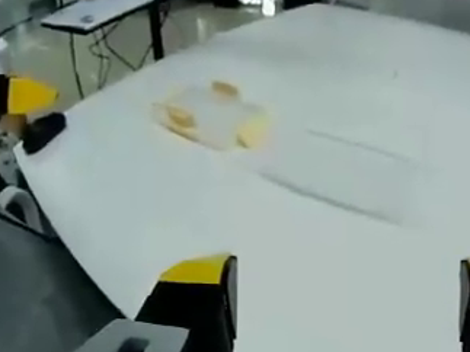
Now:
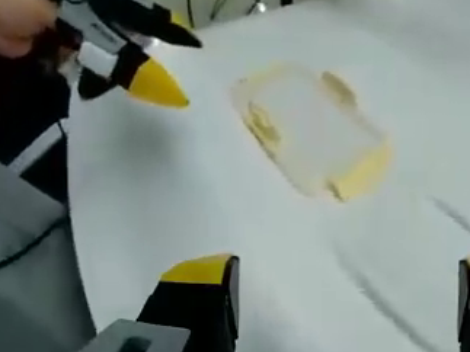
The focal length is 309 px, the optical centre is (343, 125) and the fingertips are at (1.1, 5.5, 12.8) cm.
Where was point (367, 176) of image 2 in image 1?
[261, 131]
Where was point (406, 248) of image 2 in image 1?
[304, 159]
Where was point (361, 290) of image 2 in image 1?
[280, 185]
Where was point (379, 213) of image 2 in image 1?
[277, 147]
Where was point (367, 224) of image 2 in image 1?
[271, 154]
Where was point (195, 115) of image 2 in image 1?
[125, 134]
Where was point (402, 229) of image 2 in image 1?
[297, 151]
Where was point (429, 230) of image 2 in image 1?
[318, 147]
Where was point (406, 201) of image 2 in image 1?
[294, 137]
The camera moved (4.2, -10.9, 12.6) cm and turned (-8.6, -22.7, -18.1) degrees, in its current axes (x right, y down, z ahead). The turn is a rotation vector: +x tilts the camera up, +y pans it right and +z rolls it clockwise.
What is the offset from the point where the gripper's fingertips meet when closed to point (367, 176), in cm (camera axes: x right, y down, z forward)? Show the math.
Same point in image 1: (261, 131)
Lens distortion: small
Corrected for the turn = (261, 131) rotated by (8.6, 22.7, 18.1) degrees = (393, 79)
Disparity in y = 79 - 176 = -97 px
Pixels from centre = 79 - 125 = -46 px
Depth = (focal length · move down - pixels from centre · move ahead) / disparity = (309 · (-10.9) - (-46) · 12.6) / (-97) = (-3368.1 - (-579.6)) / (-97) = -2788.5 / (-97) = 28.7 cm
Right of the camera = (x - centre x) · depth / focal length = (367 - 343) · 28.7 / 309 = 2.2 cm
Down from the camera = (y - centre y) · depth / focal length = (176 - 125) · 28.7 / 309 = 4.7 cm
From the fingertips = (right, down, depth) - fingertips = (2.2, 4.7, 28.7) - (1.1, 5.5, 12.8) = (1.1, -0.8, 15.9) cm
If I closed now, would that point be between the fingertips? no
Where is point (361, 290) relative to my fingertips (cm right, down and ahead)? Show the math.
Same point in image 1: (280, 185)
Lens distortion: too large to triangulate
Depth by eye ≈ 20.5 cm
Right of the camera ≈ 1.3 cm
Down from the camera ≈ 12.2 cm
From the fingertips = (right, down, depth) - fingertips = (1.3, 12.2, 20.5) - (1.1, 5.5, 12.8) = (0.2, 6.7, 7.7) cm
If I closed now, would that point be between the fingertips? no
